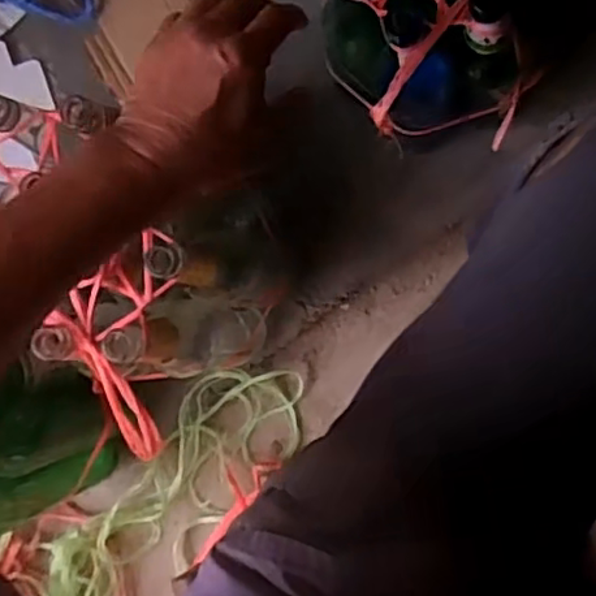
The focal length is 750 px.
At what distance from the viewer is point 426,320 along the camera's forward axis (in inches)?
14.74

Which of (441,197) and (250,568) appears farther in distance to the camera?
(441,197)

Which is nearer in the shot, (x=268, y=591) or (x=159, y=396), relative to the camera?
(x=268, y=591)

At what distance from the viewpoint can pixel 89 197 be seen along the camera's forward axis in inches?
15.73

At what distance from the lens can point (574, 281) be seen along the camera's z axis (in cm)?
31.9

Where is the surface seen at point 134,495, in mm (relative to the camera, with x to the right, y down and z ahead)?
(-169, 207, 841)

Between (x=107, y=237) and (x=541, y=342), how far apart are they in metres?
0.234

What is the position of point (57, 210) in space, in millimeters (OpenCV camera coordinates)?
(-118, -45, 390)

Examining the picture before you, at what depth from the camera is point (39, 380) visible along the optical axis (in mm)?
730

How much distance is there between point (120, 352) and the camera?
0.579 m

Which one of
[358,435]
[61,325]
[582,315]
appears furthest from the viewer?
[61,325]

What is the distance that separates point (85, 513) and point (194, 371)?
0.951 feet

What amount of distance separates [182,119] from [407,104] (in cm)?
29.8

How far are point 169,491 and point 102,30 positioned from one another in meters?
0.502

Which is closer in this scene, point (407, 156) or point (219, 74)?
point (219, 74)

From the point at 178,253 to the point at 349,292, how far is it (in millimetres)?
266

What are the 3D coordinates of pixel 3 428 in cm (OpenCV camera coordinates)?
(-25.8, 11.4, 71.5)

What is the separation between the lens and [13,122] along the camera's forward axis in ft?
1.977

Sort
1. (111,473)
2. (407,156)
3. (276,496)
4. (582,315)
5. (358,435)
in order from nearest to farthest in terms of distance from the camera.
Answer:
(582,315) → (358,435) → (276,496) → (407,156) → (111,473)

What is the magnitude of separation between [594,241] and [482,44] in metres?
0.301

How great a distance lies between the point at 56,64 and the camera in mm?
858

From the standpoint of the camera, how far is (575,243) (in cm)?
31.9

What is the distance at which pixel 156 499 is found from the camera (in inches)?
33.16
